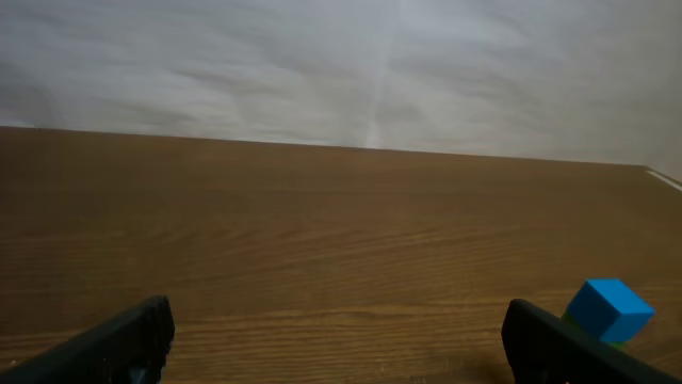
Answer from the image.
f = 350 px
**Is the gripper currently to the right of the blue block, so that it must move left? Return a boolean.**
False

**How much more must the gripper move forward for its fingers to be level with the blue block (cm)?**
Around 10.5 cm.

